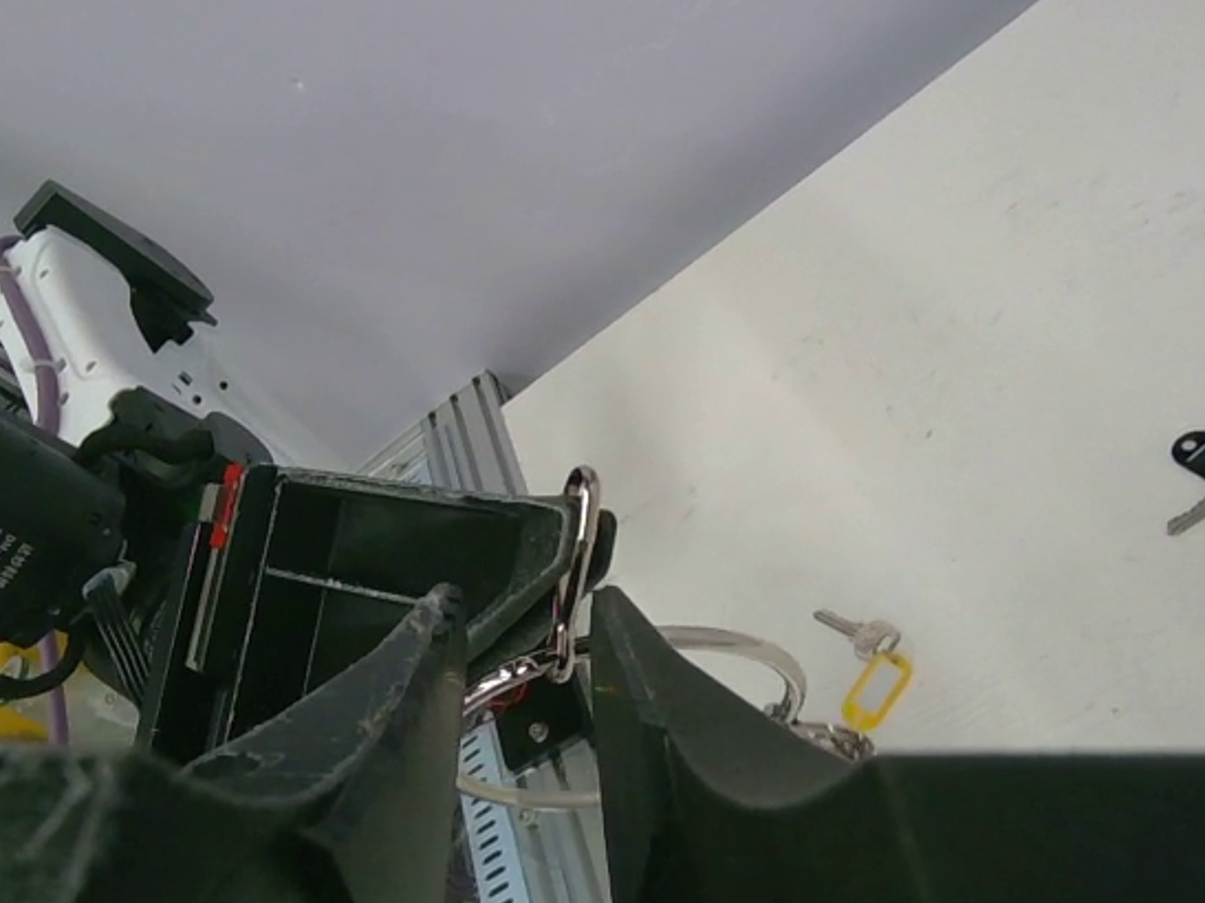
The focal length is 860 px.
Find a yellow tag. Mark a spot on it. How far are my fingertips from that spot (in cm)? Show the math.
Where the fingertips would meet: at (528, 599), depth ≈ 14.9 cm
Yellow tag: at (858, 716), depth ≈ 47.4 cm
Ahead = object depth - fingertip depth = 47.4 - 14.9 = 32.5 cm
Right of the fingertips ≈ 18.0 cm
Down from the fingertips ≈ 10.4 cm
Distance = √(ahead² + right² + down²) = √(32.5² + 18.0² + 10.4²) = 38.6 cm
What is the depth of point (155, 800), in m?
0.034
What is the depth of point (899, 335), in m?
0.586
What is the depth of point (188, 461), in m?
0.317
